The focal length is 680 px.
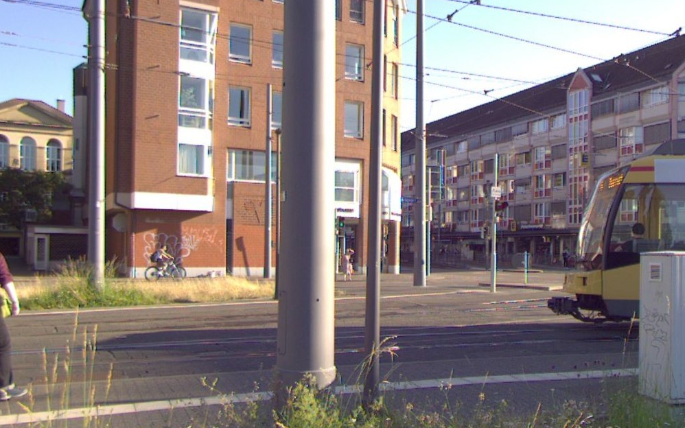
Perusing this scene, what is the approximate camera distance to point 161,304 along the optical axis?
15425 millimetres

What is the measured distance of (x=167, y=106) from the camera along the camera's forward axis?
3408 centimetres

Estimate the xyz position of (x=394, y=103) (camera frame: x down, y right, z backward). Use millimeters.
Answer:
(-6961, 3437, -44504)

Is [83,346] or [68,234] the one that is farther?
[68,234]

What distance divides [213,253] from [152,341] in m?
26.5

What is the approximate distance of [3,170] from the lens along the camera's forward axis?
3255 inches

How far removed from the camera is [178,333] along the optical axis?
10.6m

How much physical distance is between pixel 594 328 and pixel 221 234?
26766mm

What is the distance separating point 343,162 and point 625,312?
1357 inches

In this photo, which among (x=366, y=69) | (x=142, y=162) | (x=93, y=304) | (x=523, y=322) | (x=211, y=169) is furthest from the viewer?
(x=211, y=169)

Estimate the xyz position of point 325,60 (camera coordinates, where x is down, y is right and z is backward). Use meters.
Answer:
(-0.97, -0.11, -4.51)

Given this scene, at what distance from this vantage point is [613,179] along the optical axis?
11.3 metres

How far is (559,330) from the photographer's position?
35.9 feet

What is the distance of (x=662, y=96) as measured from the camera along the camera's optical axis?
189 ft

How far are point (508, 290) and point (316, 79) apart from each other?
56.6 feet

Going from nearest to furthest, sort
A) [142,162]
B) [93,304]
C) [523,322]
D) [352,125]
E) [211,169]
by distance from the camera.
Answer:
[523,322] < [93,304] < [142,162] < [211,169] < [352,125]

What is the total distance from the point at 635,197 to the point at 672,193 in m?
2.37

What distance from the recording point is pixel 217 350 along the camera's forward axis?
911 centimetres

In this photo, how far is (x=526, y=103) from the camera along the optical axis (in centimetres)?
7873

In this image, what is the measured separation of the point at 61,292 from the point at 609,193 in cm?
1272

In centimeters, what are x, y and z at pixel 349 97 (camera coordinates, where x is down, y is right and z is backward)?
(-658, 47, -3992)

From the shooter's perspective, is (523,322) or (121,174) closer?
(523,322)

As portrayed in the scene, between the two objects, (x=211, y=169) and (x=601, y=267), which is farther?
(x=211, y=169)
